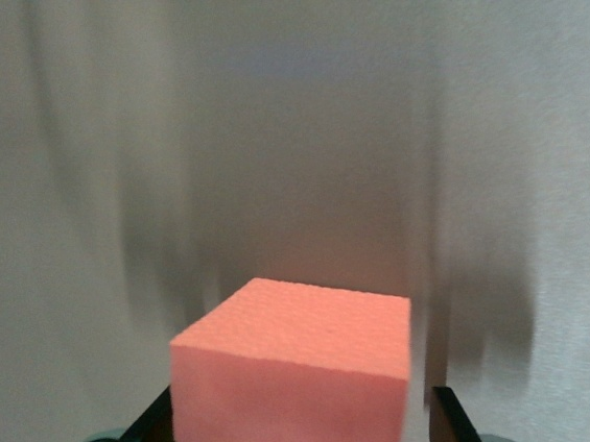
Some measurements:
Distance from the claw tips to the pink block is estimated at 7 centimetres.
